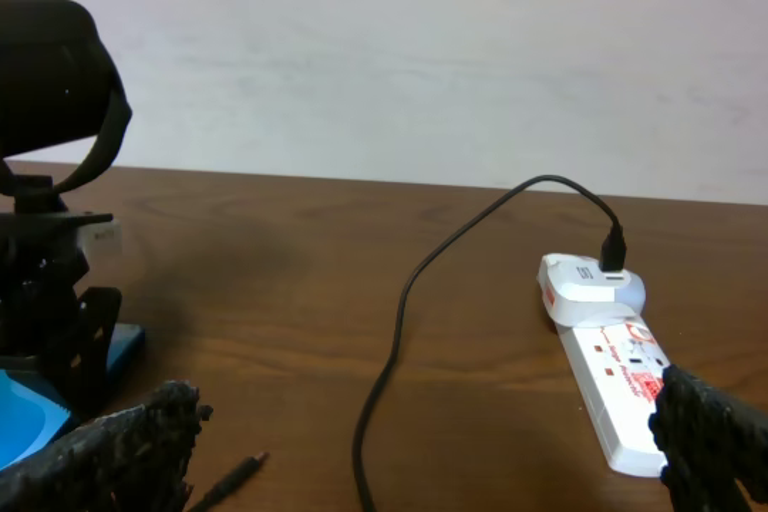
Along the direction of approach, how far does the white adapter @ (593, 299) lie ahead of the tips? [metres]
=> approximately 0.225 m
In this wrist-cam shot, is the white adapter @ (593, 299) right of the fingers? True or false?
=> true
